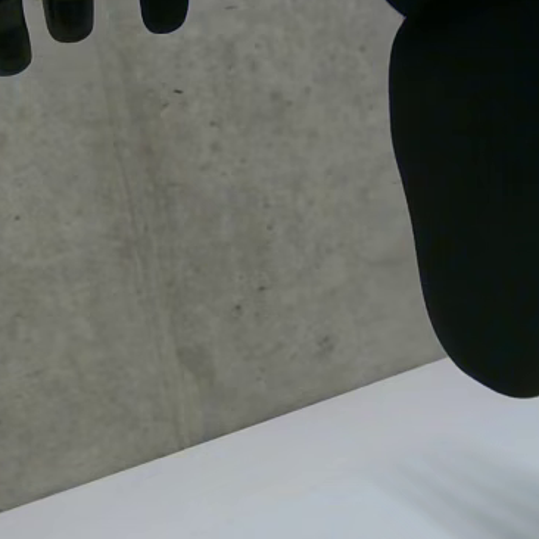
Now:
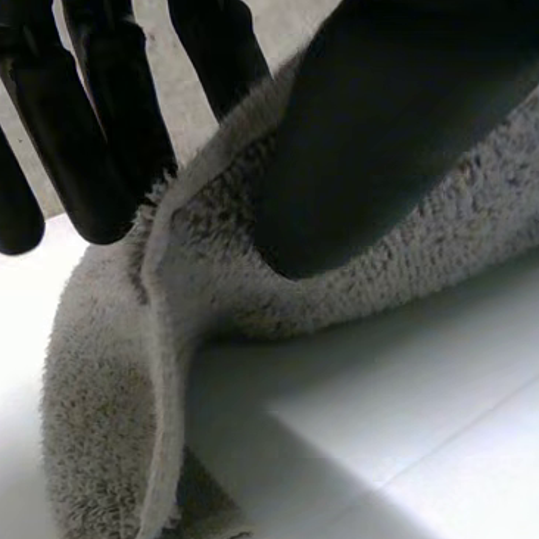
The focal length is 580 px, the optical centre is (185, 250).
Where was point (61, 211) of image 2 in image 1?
[139, 463]
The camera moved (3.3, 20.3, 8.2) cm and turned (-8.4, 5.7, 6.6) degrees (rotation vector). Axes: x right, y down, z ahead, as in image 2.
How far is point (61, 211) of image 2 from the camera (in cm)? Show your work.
In image 1: (139, 463)
Lens distortion: small
Without the rotation = (139, 463) rotated by (8.4, -5.7, -6.6) degrees = (103, 380)
Disparity in y = 380 − 211 = 169 px
Pixels from centre = 380 − 250 = 130 px
Depth = (focal length × move down − pixels from centre × move ahead) ÷ disparity = (580 × 20.3 − 130 × 8.2) ÷ 169 = (11774 − 1066) ÷ 169 = 10708 ÷ 169 = 63.4 cm
